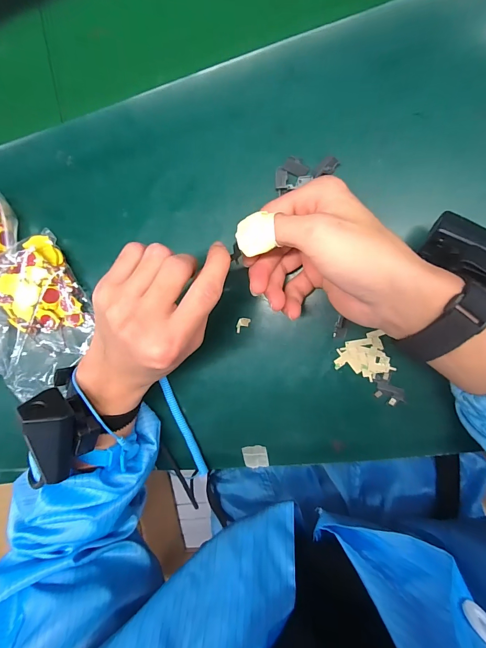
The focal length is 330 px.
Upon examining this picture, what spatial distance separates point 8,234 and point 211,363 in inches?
9.53

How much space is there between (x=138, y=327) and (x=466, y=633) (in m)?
0.228

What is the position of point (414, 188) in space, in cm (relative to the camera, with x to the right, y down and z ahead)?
(13.9, -11.0, 26.9)

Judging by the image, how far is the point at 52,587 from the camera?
292 millimetres

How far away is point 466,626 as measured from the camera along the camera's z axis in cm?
16.3

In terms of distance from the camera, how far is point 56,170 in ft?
1.068

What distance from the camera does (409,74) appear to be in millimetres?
253

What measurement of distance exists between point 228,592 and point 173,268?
244 mm

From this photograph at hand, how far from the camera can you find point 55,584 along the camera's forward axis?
0.295 m

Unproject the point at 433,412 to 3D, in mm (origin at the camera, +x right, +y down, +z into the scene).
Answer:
(156, 72, 272)

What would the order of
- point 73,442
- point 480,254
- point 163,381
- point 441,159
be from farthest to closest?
point 163,381, point 441,159, point 73,442, point 480,254

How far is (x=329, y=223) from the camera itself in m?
0.194

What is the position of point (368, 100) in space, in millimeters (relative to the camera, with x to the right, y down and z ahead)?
(100, -177, 263)

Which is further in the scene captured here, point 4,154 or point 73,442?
point 4,154

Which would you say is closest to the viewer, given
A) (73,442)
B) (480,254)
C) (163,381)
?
(480,254)

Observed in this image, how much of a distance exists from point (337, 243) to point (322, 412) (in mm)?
164

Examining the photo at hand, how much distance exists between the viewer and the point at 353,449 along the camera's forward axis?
296 millimetres

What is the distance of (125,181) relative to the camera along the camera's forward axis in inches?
12.43

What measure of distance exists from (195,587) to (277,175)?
0.338 m

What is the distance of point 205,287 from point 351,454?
20.5 cm

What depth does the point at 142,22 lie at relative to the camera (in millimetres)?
315

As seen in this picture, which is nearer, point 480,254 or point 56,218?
point 480,254
